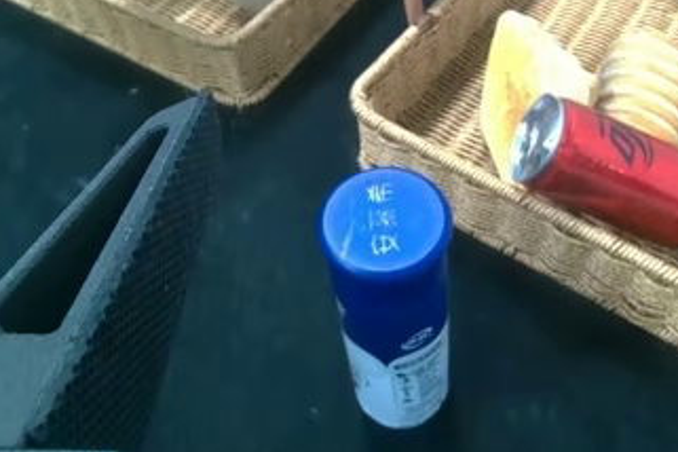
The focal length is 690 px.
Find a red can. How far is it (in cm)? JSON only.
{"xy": [588, 161], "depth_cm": 35.8}
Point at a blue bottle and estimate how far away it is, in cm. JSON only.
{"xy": [387, 210], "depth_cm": 25.2}
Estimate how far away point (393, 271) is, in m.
0.240
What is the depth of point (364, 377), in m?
0.318
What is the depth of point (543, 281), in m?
0.424
